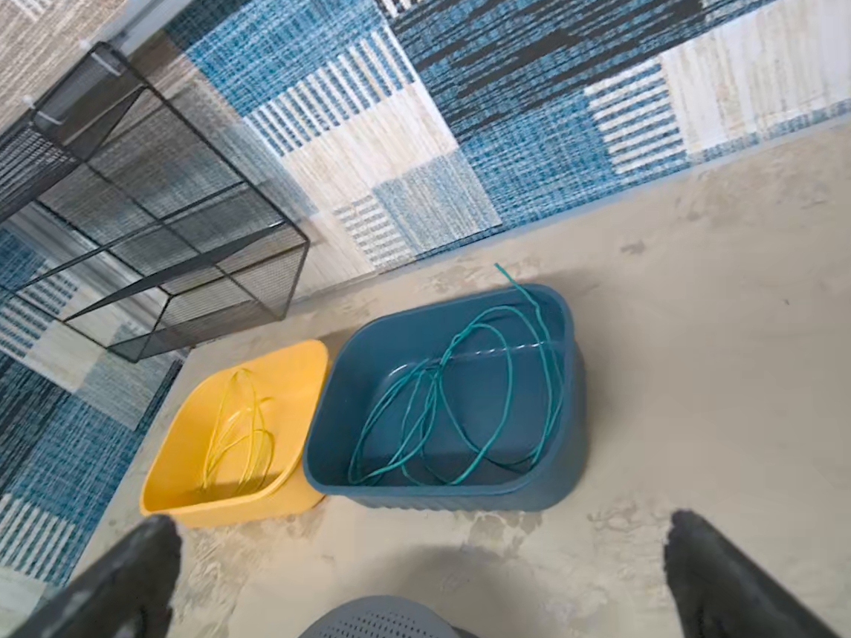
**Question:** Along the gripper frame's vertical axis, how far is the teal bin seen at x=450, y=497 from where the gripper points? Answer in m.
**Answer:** Down: 0.202 metres

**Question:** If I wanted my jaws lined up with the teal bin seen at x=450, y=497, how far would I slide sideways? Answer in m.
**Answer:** Right: 0.021 metres

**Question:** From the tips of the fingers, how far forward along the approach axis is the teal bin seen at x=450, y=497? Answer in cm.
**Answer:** 17.9 centimetres

